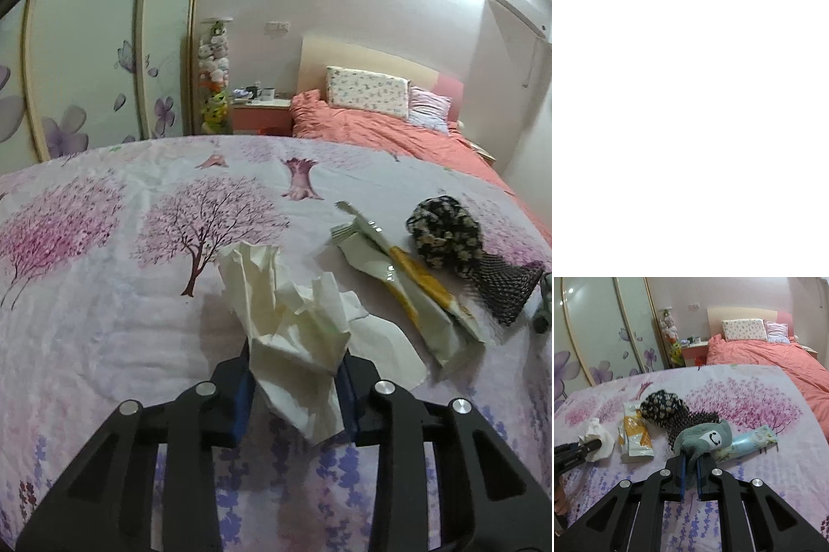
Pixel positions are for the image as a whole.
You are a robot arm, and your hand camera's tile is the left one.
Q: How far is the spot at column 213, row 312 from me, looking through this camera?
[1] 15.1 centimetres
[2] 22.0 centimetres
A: [1]
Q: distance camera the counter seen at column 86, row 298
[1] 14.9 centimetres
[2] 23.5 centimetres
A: [1]
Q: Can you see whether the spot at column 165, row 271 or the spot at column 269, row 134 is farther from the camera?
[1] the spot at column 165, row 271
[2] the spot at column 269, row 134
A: [2]
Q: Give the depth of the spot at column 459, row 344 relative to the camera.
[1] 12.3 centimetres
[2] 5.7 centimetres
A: [1]
